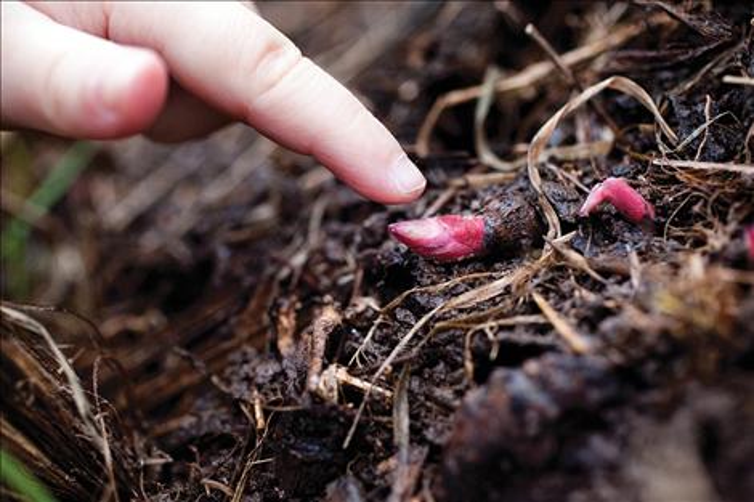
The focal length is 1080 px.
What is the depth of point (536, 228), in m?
0.204
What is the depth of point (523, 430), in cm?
16.1
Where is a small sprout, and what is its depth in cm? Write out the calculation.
Position in the image: (472, 231)
Edges: (395, 238), (538, 220)
Size in the image = sqrt((538 - 395)^2 + (238 - 220)^2) = 144 px
True size ≈ 2.7 cm
Distance from the camera = focal length * true size / size in the image = 1080 * 2.7 / 144 = 20.2 cm
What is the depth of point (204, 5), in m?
0.203
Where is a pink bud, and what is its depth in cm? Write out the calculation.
Position in the image: (443, 236)
Edges: (390, 233), (483, 238)
Size in the image = sqrt((483 - 390)^2 + (238 - 233)^2) = 93 px
True size ≈ 1.7 cm
Distance from the camera = focal length * true size / size in the image = 1080 * 1.7 / 93 = 19.7 cm
